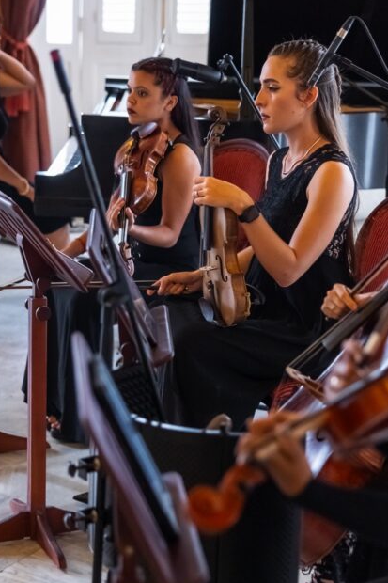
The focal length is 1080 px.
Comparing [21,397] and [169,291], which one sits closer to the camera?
[169,291]

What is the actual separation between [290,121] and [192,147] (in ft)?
2.09

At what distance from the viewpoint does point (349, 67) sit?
294cm

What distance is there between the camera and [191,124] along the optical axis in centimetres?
327

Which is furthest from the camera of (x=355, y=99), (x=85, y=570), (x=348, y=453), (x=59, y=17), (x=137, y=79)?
(x=59, y=17)

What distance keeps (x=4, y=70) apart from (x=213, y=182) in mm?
2657

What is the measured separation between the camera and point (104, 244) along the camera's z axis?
2.01 metres

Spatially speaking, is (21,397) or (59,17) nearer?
(21,397)

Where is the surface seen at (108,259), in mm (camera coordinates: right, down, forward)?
(-161, -59, 2041)

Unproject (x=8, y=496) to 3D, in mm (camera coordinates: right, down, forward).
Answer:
(-518, 572, 3012)

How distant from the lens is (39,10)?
21.2 ft

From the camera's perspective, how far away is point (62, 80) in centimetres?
145

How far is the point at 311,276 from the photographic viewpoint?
2616 millimetres

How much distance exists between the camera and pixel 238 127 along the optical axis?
3.59 m

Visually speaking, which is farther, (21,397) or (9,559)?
(21,397)

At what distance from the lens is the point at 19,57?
6406 millimetres

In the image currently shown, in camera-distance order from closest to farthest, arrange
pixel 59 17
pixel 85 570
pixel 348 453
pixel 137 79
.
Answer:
1. pixel 348 453
2. pixel 85 570
3. pixel 137 79
4. pixel 59 17

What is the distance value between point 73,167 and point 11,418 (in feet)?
3.15

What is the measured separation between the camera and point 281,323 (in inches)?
105

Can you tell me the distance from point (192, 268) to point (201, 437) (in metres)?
1.54

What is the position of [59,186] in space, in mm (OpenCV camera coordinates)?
(-480, -374, 3889)

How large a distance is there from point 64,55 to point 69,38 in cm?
12

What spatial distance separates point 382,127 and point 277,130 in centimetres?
177
